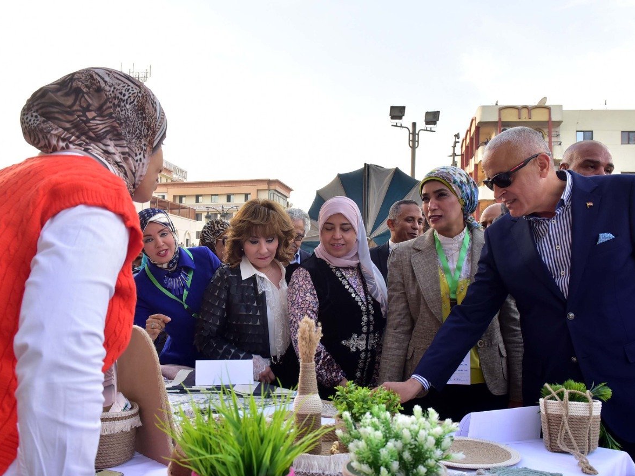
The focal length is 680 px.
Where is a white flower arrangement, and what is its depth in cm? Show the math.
Position in the image: (399, 444)
Opposite edges: (340, 440), (464, 456)
Size in the image = √((464 - 340)² + (456 - 440)²) = 125 px
Physical size ≈ 18.6 cm
Distance = focal length · physical size / size in the image = 680 · 18.6 / 125 = 101.2 cm
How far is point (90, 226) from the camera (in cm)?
93.5
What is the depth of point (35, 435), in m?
0.887
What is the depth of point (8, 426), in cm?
95.2
